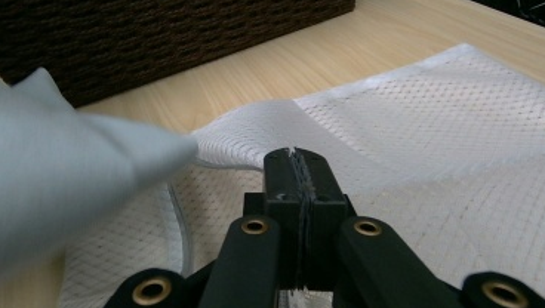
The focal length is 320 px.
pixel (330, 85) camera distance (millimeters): 301
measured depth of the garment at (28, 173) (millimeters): 74
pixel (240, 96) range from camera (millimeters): 302
